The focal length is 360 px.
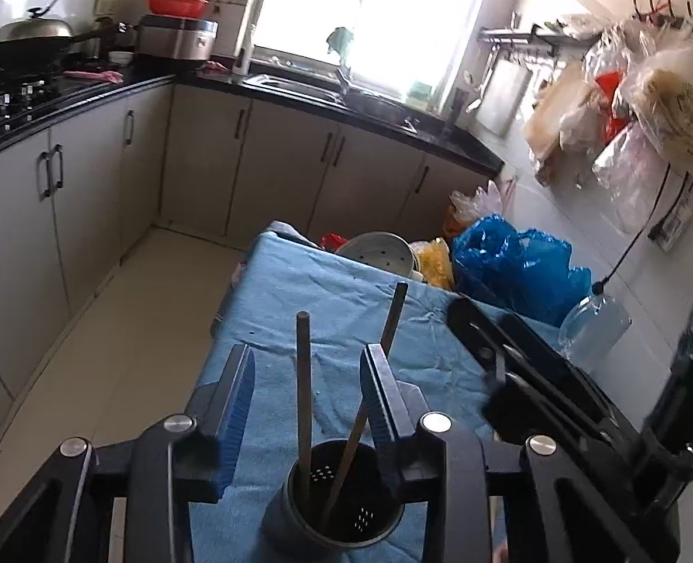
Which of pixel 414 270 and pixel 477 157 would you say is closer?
pixel 414 270

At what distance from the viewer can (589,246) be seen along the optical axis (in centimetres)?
82.0

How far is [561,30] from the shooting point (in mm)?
809

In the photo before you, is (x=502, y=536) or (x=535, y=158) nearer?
(x=502, y=536)

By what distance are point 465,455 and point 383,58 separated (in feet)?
6.639

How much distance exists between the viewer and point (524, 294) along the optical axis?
2.632ft

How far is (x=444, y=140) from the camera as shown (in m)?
1.491

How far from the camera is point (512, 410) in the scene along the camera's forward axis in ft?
0.380

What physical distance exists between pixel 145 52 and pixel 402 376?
4.885ft

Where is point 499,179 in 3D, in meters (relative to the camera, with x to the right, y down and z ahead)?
(0.652, -0.416, 1.377)

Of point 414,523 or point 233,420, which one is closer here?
point 233,420

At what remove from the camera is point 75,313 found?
0.974 m

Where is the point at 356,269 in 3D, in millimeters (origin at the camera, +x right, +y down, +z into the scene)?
(16, -20, 581)

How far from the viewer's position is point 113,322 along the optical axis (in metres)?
1.081

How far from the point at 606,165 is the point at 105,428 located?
1472 mm

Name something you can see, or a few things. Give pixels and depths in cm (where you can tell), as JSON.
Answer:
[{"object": "blue-cloth table", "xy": [288, 291], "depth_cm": 48.0}, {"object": "dark perforated utensil holder", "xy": [331, 498]}, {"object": "blue plastic bag", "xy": [517, 268], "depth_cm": 81.7}, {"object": "white steamer lid", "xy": [379, 250], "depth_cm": 95.6}]

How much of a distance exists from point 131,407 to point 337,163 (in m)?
1.170

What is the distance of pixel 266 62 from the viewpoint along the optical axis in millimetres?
1589
